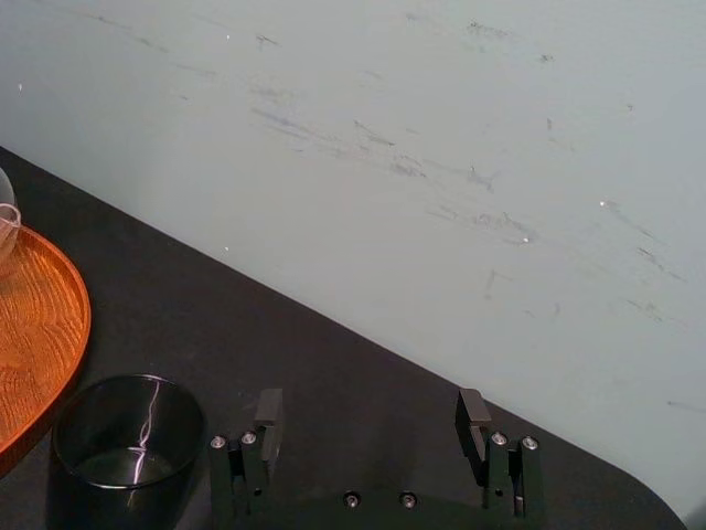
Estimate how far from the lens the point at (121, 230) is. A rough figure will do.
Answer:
0.44 meters
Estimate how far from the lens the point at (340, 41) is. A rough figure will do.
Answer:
0.36 meters
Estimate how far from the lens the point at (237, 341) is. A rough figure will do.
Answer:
0.36 meters
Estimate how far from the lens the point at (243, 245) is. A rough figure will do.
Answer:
0.45 meters
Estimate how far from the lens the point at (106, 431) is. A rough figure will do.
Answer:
0.23 meters
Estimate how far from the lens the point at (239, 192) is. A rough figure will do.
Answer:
0.43 meters
